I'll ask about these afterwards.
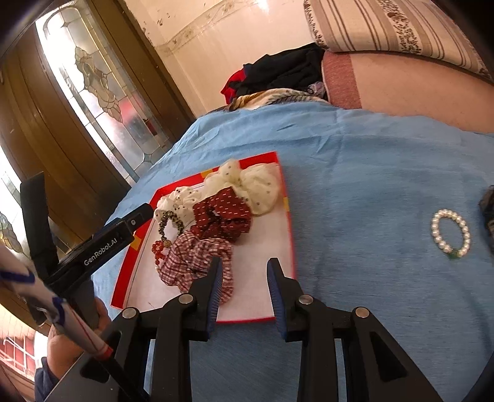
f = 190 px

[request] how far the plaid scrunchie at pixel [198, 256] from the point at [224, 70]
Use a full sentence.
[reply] Between the plaid scrunchie at pixel [198, 256] and the point at [224, 70], the distance is 102 cm.
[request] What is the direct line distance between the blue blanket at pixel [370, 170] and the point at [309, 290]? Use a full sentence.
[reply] The estimated distance from the point at [309, 290] to the blue blanket at pixel [370, 170] is 20 cm.
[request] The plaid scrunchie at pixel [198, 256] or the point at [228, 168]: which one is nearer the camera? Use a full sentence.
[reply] In the comparison between the plaid scrunchie at pixel [198, 256] and the point at [228, 168], the closer to the camera is the plaid scrunchie at pixel [198, 256].
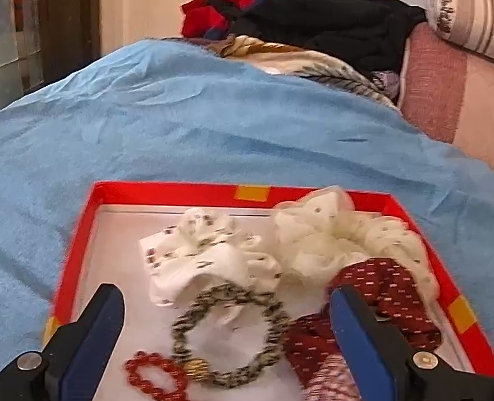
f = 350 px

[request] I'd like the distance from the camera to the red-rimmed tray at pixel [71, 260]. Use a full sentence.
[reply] The range from the camera to the red-rimmed tray at pixel [71, 260] is 20 cm.
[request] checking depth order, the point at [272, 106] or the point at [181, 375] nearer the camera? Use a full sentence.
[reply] The nearer to the camera, of the point at [272, 106] and the point at [181, 375], is the point at [181, 375].
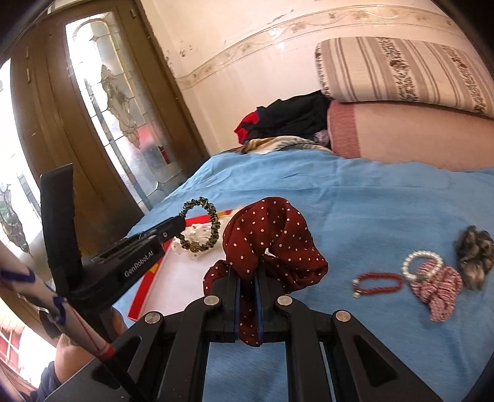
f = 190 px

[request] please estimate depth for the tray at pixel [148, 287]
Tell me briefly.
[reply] The depth of the tray at pixel [148, 287] is 32 cm.
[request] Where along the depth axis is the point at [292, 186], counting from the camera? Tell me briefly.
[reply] The depth at the point at [292, 186] is 47 cm.
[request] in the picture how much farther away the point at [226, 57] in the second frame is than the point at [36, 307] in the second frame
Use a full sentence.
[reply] The distance from the camera to the point at [226, 57] in the second frame exceeds that to the point at [36, 307] in the second frame by 42 cm.
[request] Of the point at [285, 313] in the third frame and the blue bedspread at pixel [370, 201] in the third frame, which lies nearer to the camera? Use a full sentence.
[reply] Between the blue bedspread at pixel [370, 201] in the third frame and the point at [285, 313] in the third frame, the nearer to the camera turns out to be the point at [285, 313] in the third frame.
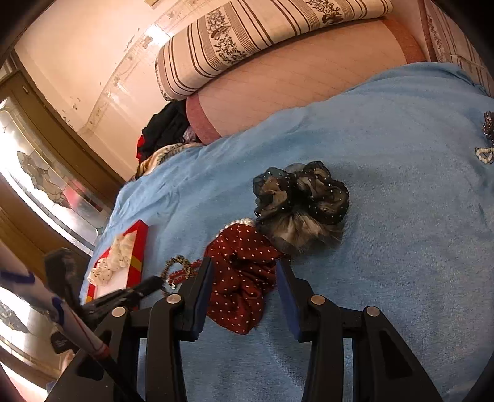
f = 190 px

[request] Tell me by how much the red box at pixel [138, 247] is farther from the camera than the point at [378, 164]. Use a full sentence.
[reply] The red box at pixel [138, 247] is more remote from the camera than the point at [378, 164] by 18 cm.
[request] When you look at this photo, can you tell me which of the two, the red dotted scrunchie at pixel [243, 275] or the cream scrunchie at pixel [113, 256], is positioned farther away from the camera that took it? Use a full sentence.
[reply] Of the red dotted scrunchie at pixel [243, 275] and the cream scrunchie at pixel [113, 256], the more distant from the viewpoint is the cream scrunchie.
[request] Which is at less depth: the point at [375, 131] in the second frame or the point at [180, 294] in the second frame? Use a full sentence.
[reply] The point at [375, 131] in the second frame and the point at [180, 294] in the second frame differ in depth, and the closer of them is the point at [180, 294] in the second frame.
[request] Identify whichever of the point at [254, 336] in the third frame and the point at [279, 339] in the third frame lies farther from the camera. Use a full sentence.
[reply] Measured from the camera, the farther of the point at [254, 336] in the third frame and the point at [279, 339] in the third frame is the point at [254, 336] in the third frame.
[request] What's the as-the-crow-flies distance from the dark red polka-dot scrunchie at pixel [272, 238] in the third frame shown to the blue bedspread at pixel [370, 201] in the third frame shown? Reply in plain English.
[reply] Straight-line distance, the dark red polka-dot scrunchie at pixel [272, 238] in the third frame shown to the blue bedspread at pixel [370, 201] in the third frame shown: 31 cm.
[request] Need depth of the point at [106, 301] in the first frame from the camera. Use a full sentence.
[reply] The depth at the point at [106, 301] in the first frame is 27 cm.
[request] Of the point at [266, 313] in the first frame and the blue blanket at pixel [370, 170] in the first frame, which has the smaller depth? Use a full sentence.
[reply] Comparing how far the point at [266, 313] in the first frame and the blue blanket at pixel [370, 170] in the first frame are from the camera, the nearer is the point at [266, 313] in the first frame.
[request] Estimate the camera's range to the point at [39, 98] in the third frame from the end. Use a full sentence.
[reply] Looking through the camera, the point at [39, 98] in the third frame from the end is about 44 cm away.
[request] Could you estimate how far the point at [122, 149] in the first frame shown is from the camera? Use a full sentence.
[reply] The distance from the camera to the point at [122, 149] in the first frame shown is 80 cm.
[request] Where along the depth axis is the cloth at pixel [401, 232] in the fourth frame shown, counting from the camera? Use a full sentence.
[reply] Seen from the camera, the cloth at pixel [401, 232] in the fourth frame shown lies at a depth of 13 cm.
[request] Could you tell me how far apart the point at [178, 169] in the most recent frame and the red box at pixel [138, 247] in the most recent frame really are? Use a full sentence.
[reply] The Euclidean distance from the point at [178, 169] in the most recent frame to the red box at pixel [138, 247] in the most recent frame measures 29 cm.
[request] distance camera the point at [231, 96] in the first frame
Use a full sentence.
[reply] From where the picture was taken, the point at [231, 96] in the first frame is about 71 cm away.
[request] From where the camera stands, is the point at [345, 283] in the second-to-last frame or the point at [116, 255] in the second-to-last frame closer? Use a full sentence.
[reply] Between the point at [345, 283] in the second-to-last frame and the point at [116, 255] in the second-to-last frame, the one that comes first in depth is the point at [116, 255] in the second-to-last frame.
